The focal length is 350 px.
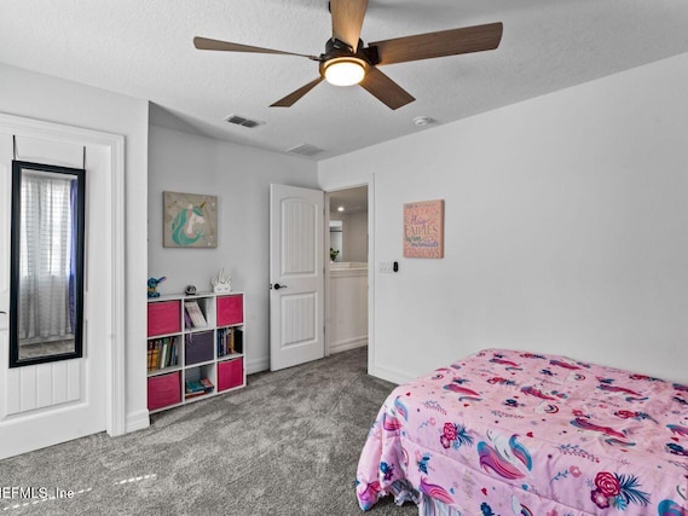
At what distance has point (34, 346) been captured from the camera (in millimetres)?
2243

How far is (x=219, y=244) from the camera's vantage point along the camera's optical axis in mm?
3610

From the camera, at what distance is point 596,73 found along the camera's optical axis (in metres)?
2.31

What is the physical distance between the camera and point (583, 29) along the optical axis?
1.87 metres

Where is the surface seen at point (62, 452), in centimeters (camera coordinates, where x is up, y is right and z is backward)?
(-128, -185, -224)

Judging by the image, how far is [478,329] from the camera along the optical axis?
2.99 meters

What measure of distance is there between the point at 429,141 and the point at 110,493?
11.3 ft

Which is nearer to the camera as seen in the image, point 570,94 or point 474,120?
point 570,94

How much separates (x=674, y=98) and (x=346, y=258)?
5.97 m

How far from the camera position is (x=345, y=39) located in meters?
1.49

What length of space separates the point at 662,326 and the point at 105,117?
3.90 metres

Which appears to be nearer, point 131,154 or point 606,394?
point 606,394

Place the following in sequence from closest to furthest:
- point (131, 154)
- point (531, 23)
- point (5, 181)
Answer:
point (531, 23), point (5, 181), point (131, 154)

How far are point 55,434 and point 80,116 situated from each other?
2.19 m

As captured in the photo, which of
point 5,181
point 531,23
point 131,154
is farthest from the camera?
point 131,154

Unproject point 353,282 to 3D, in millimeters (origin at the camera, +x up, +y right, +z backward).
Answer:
(-331, 125, -4861)

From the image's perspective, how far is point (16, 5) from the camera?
160cm

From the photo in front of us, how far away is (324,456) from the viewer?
89.5 inches

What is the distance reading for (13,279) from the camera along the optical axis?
2139 millimetres

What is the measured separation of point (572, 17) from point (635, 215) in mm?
1253

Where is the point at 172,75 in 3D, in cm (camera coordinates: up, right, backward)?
(119, -112, -225)

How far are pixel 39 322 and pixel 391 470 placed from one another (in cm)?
239
